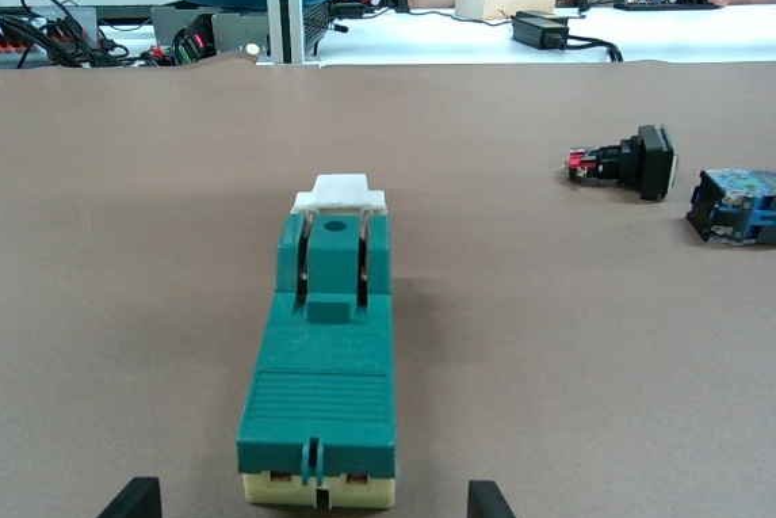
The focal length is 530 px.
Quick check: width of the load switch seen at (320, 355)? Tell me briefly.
roughly 4.2 cm

